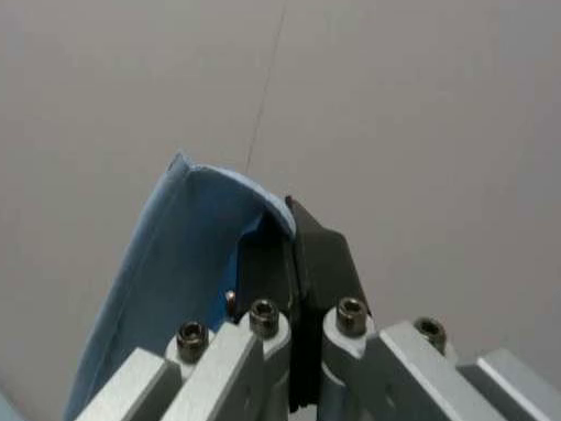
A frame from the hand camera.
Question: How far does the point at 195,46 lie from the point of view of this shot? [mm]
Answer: 676 mm

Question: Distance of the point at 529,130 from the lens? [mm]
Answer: 482 mm

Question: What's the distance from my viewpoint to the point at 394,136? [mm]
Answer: 539 mm

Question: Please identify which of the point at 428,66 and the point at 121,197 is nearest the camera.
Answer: the point at 428,66

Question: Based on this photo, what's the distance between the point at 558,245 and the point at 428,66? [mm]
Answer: 236 mm

